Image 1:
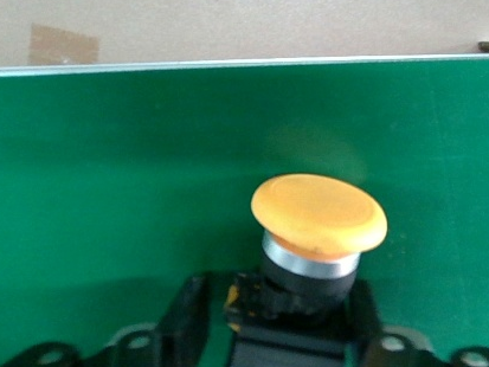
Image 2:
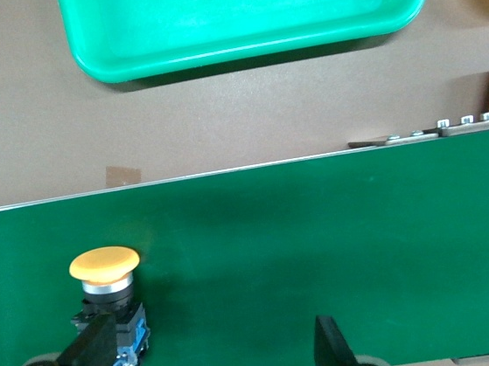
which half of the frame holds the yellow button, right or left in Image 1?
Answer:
right
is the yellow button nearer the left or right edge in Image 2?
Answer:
left
